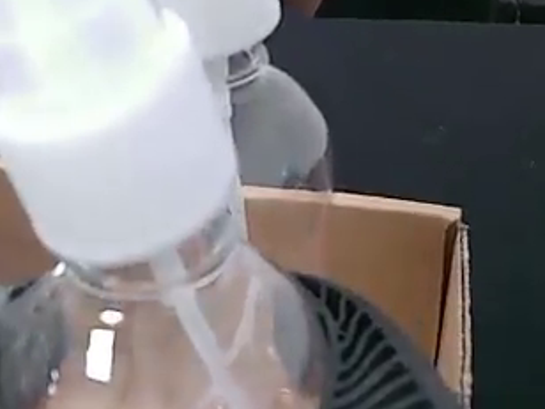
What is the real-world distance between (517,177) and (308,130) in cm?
16.0

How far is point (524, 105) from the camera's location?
12.41 inches

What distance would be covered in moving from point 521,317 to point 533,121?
10.2 centimetres

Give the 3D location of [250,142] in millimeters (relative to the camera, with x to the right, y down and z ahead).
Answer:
(-4, -10, 134)

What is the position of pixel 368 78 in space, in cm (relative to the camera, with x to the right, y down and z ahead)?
(4.0, -5.3, 33.8)

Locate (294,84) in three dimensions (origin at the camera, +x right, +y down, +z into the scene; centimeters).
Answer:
(0.4, -2.1, 13.9)

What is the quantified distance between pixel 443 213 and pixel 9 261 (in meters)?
0.116

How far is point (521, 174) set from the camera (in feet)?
0.921

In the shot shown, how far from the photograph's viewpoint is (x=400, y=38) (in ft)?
1.204

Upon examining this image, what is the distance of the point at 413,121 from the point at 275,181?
182mm

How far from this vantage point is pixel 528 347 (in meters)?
0.221

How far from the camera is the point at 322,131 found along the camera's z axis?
144 mm

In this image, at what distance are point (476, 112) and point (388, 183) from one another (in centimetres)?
5.7

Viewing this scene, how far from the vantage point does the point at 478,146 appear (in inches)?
11.63

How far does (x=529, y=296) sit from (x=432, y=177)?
0.061m

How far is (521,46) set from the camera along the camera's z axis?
0.352 m

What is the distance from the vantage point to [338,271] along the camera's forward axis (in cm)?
20.1

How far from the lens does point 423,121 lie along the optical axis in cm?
31.0
